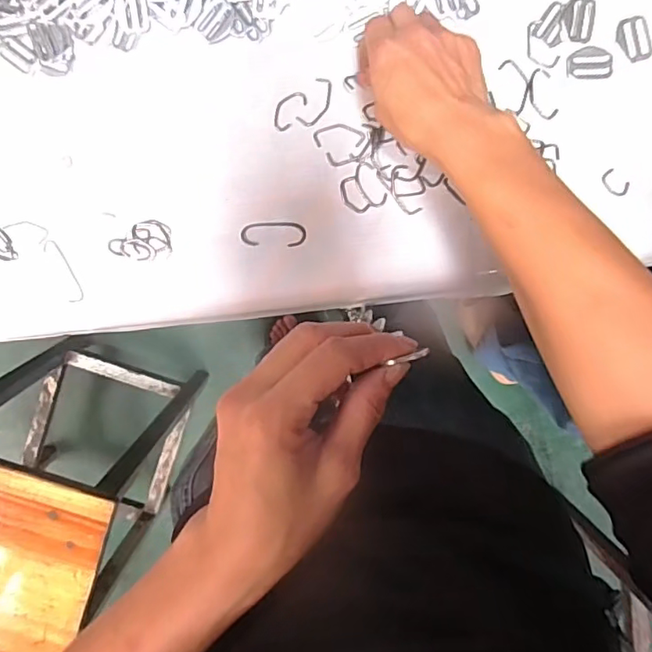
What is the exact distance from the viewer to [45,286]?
1.357 ft

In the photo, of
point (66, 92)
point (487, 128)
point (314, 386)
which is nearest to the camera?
point (314, 386)

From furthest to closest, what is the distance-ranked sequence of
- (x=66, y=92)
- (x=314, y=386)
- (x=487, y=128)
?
1. (x=66, y=92)
2. (x=487, y=128)
3. (x=314, y=386)

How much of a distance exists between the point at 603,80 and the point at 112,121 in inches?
14.93

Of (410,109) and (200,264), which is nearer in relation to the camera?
(410,109)

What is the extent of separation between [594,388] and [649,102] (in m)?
0.274

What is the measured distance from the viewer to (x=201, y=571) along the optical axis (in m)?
0.248

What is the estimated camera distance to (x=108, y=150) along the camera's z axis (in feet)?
1.335

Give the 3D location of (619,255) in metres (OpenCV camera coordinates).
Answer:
(0.147, -0.037, 0.286)

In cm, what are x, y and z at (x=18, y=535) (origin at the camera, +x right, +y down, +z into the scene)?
(-34.8, 23.4, 61.3)

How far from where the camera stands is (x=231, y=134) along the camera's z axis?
40.9 centimetres

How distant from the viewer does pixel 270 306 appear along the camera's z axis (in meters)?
0.435

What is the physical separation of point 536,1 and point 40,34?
14.77 inches

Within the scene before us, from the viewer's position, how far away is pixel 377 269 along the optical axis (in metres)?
0.431

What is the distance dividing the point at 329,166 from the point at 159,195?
0.134 m

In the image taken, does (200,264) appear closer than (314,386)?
No

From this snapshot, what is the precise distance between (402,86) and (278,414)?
0.745 ft

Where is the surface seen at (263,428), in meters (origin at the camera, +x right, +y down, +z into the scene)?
(-0.026, 0.040, 0.222)

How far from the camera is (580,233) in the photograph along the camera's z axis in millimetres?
291

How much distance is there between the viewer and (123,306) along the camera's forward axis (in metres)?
0.421

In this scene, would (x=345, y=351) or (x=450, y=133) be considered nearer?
(x=345, y=351)

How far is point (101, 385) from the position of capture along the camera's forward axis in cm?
119.0

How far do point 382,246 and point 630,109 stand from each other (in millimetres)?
215
